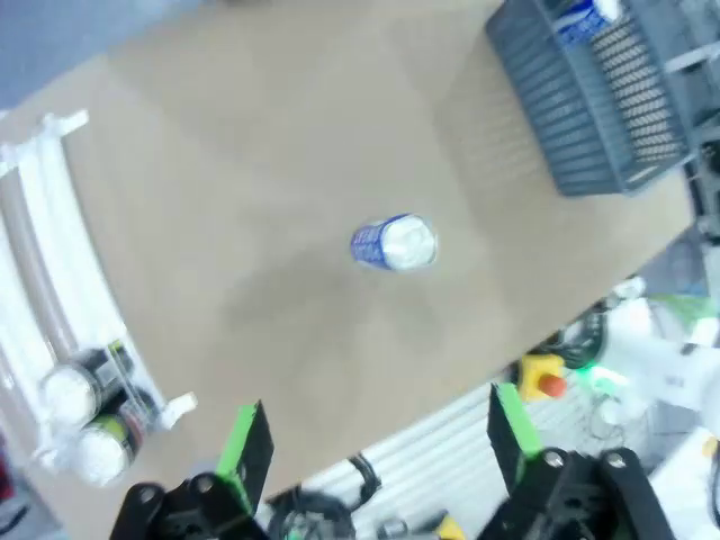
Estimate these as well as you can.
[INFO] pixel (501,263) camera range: 0.51 meters.
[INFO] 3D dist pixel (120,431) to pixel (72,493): 0.24 meters.
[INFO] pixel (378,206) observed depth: 0.47 meters.
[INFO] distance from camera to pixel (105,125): 0.38 meters.
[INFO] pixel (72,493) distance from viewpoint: 0.39 meters.
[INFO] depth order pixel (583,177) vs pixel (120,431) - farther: Pixel (583,177).
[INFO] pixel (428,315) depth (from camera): 0.49 meters.
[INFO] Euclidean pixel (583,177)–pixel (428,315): 0.27 meters.
